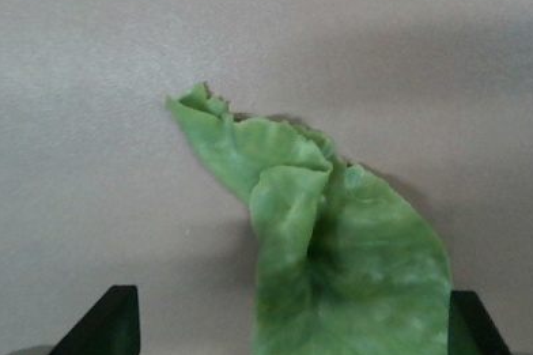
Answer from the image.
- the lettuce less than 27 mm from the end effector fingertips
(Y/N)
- N
